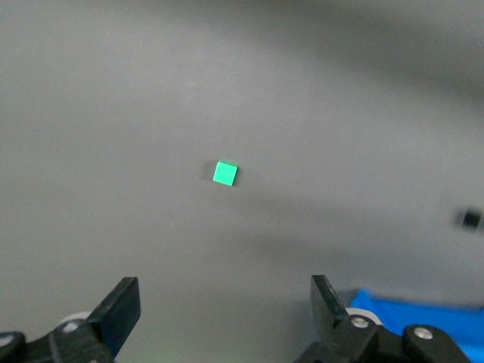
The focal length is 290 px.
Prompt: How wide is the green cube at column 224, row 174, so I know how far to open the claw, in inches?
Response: 1.5 inches

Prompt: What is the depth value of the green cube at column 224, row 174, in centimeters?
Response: 54.3 centimeters

